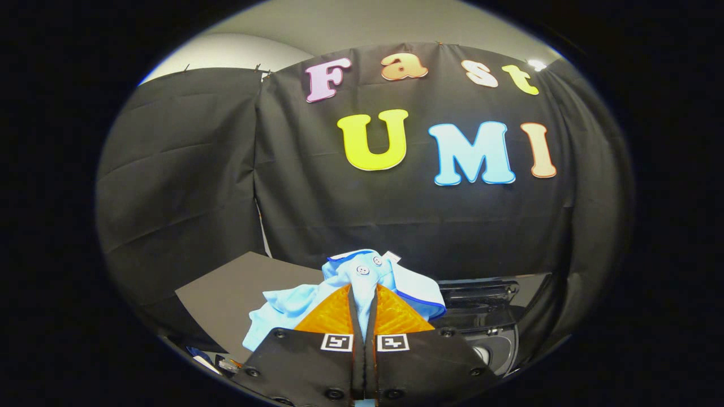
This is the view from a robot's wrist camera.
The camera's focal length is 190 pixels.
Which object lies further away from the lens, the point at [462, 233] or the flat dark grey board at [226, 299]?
the point at [462, 233]
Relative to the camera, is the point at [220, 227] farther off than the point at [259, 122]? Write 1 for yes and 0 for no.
0
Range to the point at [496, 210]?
approximately 65.2 centimetres
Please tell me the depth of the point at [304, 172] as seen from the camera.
approximately 83.8 centimetres
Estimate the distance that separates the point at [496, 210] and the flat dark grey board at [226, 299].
approximately 94.4 centimetres
